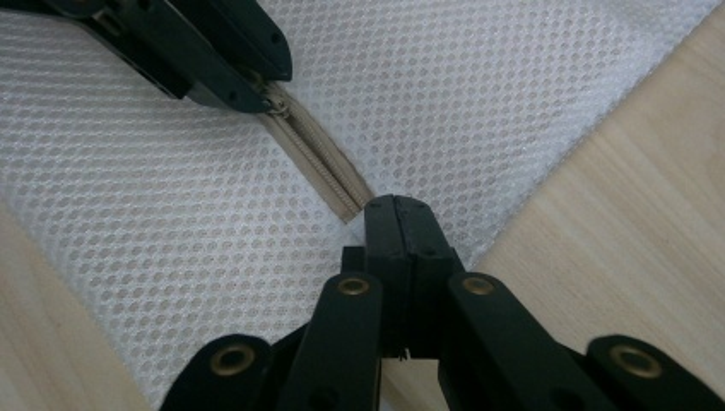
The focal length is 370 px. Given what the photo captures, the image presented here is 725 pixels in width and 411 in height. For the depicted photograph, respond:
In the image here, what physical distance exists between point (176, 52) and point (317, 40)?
5.8 centimetres

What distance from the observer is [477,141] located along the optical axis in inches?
4.38

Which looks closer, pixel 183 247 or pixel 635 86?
pixel 183 247

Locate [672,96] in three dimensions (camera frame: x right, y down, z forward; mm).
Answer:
(110, -38, 130)

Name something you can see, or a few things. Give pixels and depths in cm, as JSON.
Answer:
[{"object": "zipper", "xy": [312, 158], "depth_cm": 12.0}]

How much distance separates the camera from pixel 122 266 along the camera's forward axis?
0.319 ft

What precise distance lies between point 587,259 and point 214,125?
12.8cm

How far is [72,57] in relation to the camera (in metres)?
0.12

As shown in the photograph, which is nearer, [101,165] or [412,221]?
[412,221]

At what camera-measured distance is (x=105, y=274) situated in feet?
0.32

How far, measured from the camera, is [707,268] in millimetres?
119

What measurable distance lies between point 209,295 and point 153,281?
0.01 meters

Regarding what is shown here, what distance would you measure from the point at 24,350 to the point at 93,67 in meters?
0.09

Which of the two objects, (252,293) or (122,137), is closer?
(252,293)

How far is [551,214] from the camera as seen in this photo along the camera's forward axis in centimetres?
12.0

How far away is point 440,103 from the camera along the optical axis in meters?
0.12

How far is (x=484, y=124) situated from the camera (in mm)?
121

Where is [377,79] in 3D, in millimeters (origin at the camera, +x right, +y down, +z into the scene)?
(5, -43, 127)
